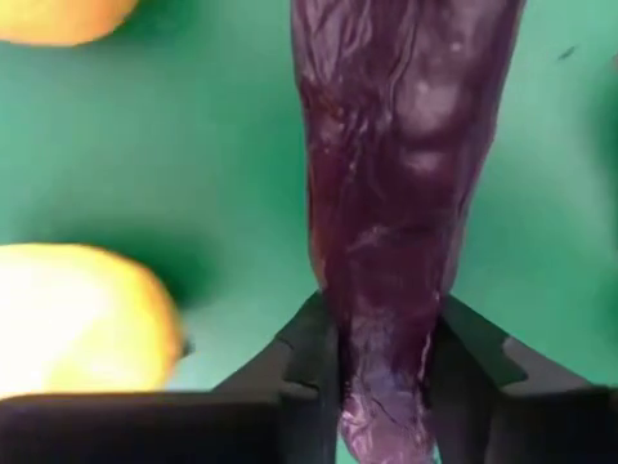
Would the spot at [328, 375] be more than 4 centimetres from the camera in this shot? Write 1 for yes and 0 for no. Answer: 1
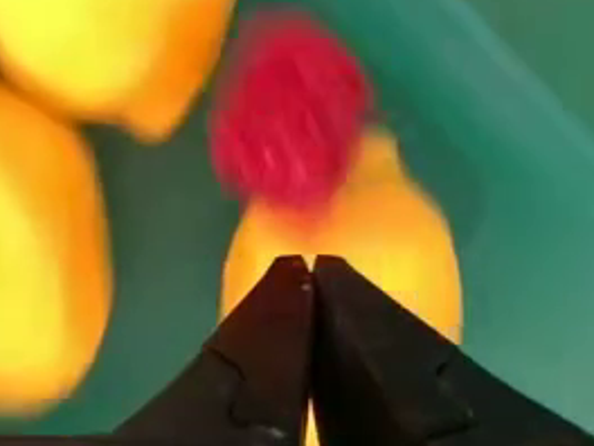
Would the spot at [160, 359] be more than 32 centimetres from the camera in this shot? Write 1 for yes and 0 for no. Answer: 0
